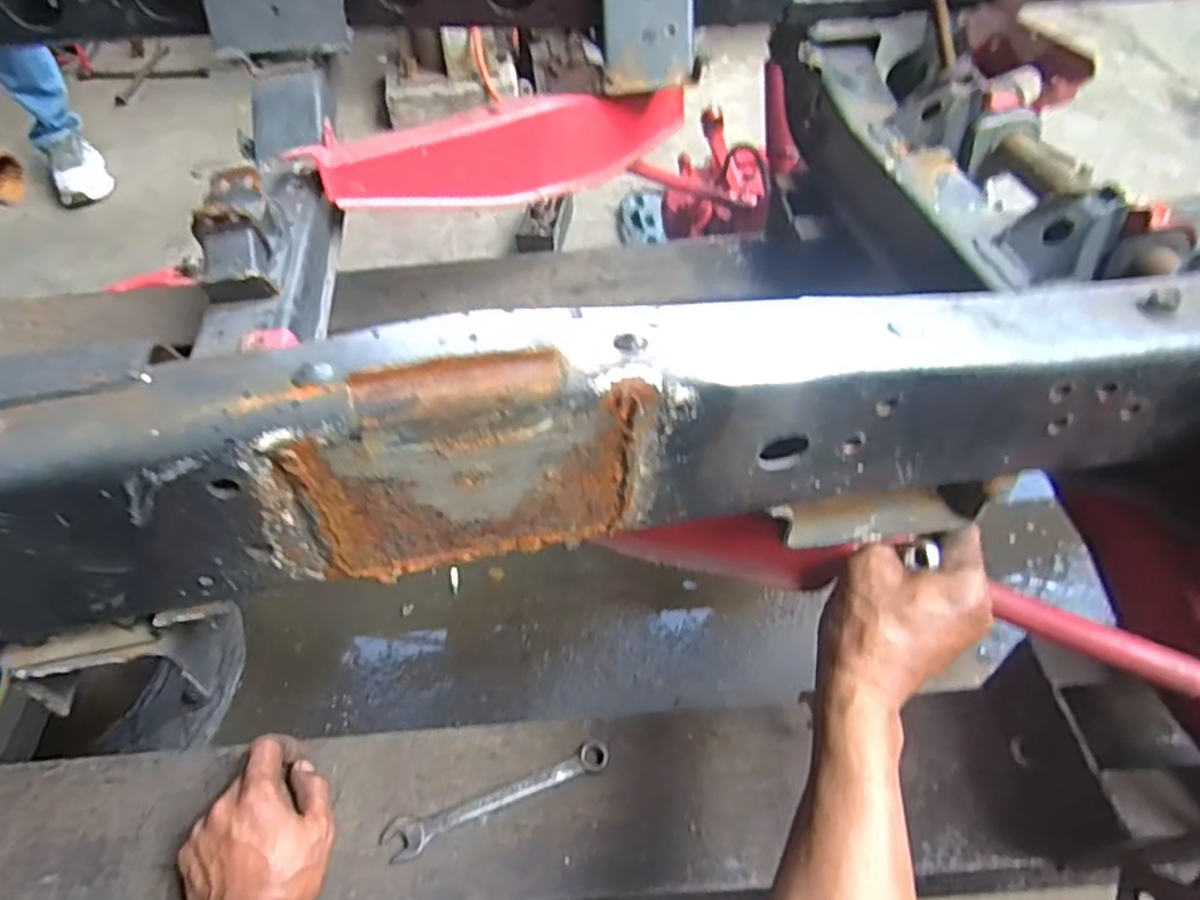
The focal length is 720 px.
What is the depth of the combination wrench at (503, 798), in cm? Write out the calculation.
Opposite edges: (386, 845), (605, 744)
True span parallel to the image plane ≈ 18.0 cm
Span in the image = √((605 - 386)² + (845 - 744)²) = 241 px
Depth = focal length × true span / span in the image = 720 × 18.0 / 241 = 53.8 cm
